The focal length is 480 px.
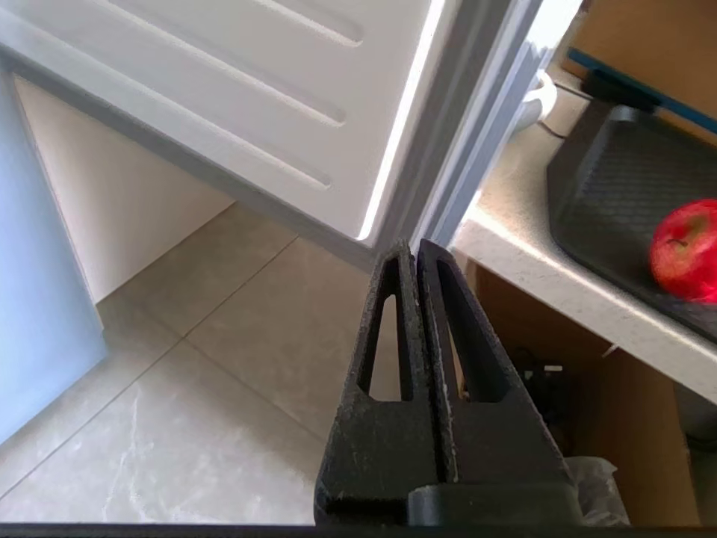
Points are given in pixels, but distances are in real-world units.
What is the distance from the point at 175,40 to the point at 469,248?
258 millimetres

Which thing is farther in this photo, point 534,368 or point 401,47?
point 534,368

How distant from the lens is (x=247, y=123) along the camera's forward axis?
33.1cm

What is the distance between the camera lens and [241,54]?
0.297 metres

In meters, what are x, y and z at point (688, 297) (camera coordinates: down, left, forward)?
(0.022, -0.251, 0.353)

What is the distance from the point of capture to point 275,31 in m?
0.274

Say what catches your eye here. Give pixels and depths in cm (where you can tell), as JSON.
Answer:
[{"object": "red apple", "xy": [716, 249], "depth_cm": 32.7}, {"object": "black tray", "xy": [611, 186]}]

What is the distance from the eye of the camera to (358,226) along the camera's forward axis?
347mm

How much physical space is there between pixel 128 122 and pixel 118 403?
843 mm

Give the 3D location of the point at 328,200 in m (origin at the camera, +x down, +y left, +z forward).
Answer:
(-0.049, 0.021, 0.343)

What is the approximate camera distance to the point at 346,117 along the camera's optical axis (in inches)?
11.44

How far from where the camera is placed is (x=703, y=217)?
1.112 ft

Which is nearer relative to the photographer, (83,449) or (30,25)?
(30,25)

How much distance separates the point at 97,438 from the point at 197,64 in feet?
3.079

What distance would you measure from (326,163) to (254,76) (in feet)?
0.228

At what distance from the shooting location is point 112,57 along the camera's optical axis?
354 mm

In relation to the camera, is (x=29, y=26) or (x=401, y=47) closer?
(x=401, y=47)

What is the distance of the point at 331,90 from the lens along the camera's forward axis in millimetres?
283
